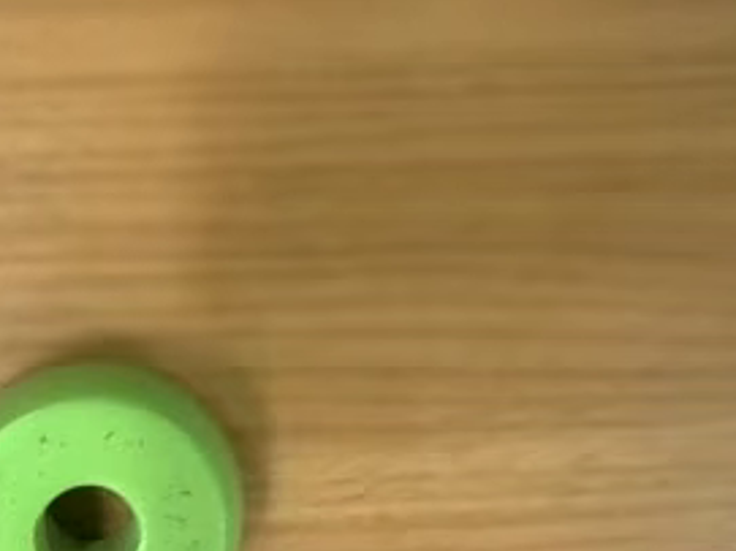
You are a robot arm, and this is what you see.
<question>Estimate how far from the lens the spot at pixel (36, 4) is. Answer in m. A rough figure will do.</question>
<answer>0.18 m</answer>
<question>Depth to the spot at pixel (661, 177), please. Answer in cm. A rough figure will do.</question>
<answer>22 cm</answer>
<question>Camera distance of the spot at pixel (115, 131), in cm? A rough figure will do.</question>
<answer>19 cm</answer>
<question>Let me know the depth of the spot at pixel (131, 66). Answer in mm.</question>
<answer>188 mm</answer>
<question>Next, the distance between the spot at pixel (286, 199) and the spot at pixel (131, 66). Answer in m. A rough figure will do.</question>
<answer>0.04 m</answer>
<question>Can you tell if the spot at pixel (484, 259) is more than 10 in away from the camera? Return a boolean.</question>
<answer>False</answer>
